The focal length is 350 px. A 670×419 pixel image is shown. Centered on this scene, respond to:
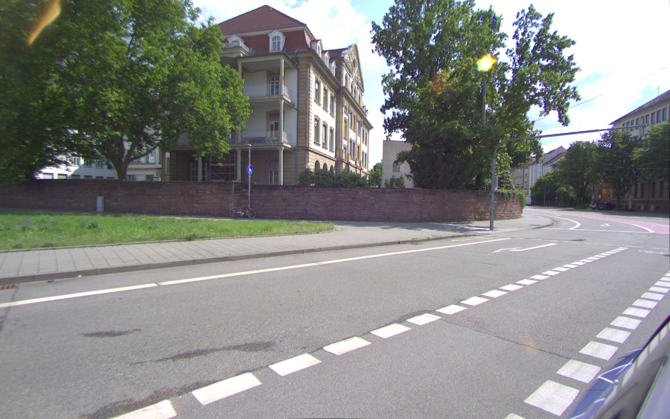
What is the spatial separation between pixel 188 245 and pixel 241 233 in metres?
2.83

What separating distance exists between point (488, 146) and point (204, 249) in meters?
24.2

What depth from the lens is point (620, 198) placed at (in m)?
66.2

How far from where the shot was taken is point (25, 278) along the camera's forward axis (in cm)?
658

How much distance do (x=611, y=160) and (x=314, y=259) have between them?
3111 inches

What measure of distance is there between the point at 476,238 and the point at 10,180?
1249 inches

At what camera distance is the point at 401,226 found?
768 inches

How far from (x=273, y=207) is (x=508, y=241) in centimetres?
1406

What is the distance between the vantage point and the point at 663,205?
6319 cm

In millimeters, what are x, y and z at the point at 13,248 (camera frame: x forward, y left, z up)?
(8729, 7981, -1052)

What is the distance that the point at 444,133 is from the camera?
2298cm

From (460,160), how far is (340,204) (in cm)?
984

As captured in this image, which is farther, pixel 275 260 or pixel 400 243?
pixel 400 243

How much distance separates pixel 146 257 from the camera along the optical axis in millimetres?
8553

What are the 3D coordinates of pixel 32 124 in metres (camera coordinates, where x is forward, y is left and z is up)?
(23.30, 20.06, 5.26)

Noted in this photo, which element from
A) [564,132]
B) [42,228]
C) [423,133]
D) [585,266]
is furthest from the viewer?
[423,133]

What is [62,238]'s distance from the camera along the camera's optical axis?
10.1 m

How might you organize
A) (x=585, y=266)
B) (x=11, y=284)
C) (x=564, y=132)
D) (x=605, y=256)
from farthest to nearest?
1. (x=564, y=132)
2. (x=605, y=256)
3. (x=585, y=266)
4. (x=11, y=284)

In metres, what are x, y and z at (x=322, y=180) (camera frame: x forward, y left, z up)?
(22.77, 0.52, 1.59)

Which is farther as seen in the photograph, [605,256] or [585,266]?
[605,256]

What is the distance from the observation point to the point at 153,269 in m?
7.83

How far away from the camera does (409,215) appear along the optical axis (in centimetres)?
2424

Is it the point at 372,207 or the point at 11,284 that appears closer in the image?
the point at 11,284
